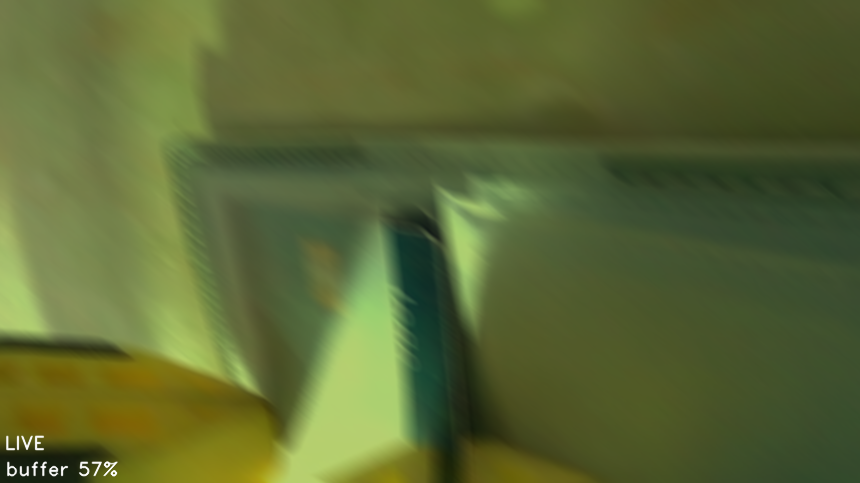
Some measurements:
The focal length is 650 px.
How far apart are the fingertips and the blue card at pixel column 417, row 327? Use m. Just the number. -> 0.022
